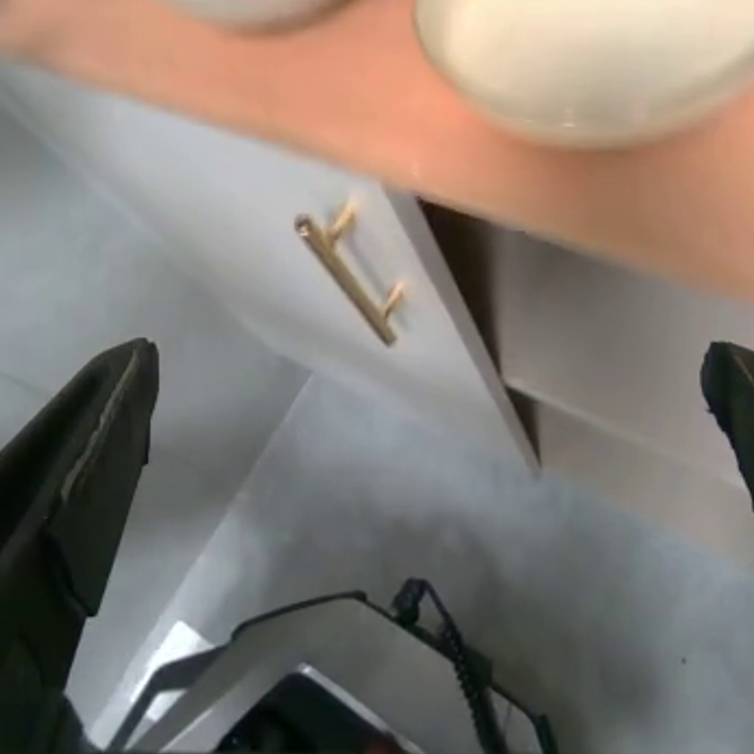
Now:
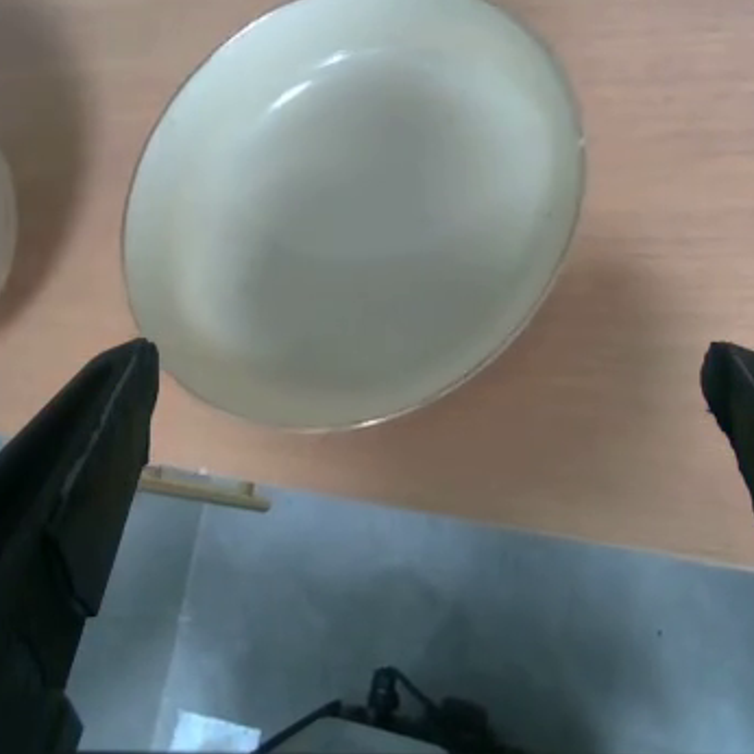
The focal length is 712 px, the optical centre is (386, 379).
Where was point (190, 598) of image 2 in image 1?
[254, 479]
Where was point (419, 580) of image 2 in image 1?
[469, 531]
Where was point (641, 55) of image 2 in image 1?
out of view
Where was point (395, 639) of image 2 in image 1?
[428, 577]
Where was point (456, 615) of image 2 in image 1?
[493, 574]
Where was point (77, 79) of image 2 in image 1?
out of view
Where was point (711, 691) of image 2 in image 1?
[720, 728]
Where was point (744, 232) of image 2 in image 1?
out of view
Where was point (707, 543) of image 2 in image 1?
out of view
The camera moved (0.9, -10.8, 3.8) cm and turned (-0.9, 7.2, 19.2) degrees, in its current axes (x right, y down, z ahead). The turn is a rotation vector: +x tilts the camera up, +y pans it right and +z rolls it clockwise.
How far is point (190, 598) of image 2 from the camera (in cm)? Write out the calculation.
In image 1: (254, 479)
Lens distortion: small
Without the rotation = (254, 479) rotated by (0.9, -7.2, -19.2) degrees = (201, 524)
Disparity in y = 524 - 598 = -74 px
Pixels from centre = 524 - 379 = 145 px
Depth = (focal length * move down - pixels from centre * move ahead) / disparity = (712 * (-10.8) - 145 * 3.8) / (-74) = (-7689.6 - 551) / (-74) = -8240.6 / (-74) = 111.4 cm
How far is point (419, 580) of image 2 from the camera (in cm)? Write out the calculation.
In image 1: (469, 531)
Lens distortion: small
Without the rotation = (469, 531) rotated by (0.9, -7.2, -19.2) degrees = (424, 497)
Disparity in y = 497 - 580 = -83 px
Pixels from centre = 497 - 379 = 118 px
Depth = (focal length * move down - pixels from centre * move ahead) / disparity = (712 * (-10.8) - 118 * 3.8) / (-83) = (-7689.6 - 448.4) / (-83) = -8138 / (-83) = 98.0 cm
